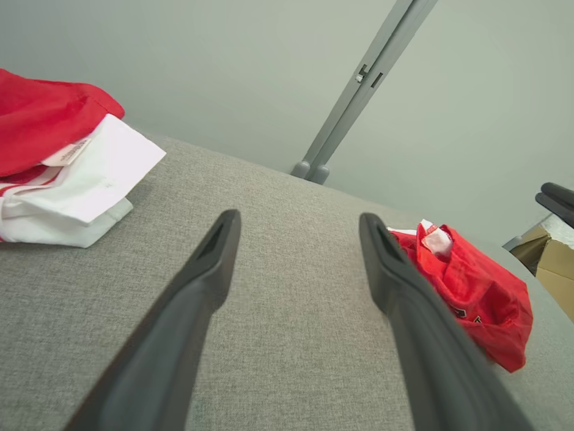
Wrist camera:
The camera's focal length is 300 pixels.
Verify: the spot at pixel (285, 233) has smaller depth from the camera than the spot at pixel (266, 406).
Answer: no
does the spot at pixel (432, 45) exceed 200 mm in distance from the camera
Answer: yes
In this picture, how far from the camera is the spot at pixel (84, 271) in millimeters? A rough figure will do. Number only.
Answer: 186
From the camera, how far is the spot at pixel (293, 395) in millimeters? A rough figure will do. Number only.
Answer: 192
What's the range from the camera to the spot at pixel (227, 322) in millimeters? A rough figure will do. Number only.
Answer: 205
